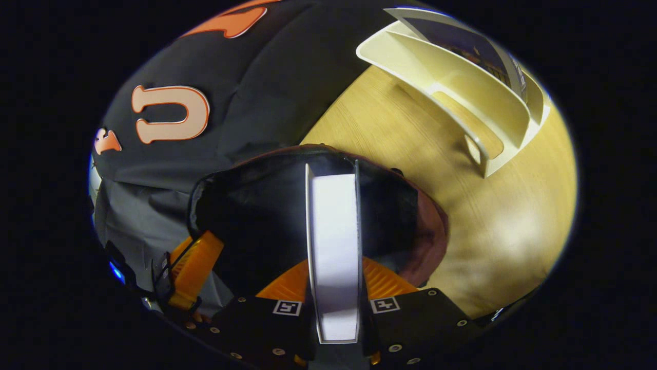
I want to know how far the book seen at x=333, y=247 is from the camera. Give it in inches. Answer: 4.3 in
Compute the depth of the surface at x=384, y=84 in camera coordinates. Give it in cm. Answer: 34.4 cm
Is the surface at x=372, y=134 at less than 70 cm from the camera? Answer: yes
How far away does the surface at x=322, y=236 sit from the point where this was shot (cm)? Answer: 11.2 cm
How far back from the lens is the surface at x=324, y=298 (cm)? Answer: 9.7 cm
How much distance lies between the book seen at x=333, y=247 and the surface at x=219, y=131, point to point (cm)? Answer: 55.2 cm
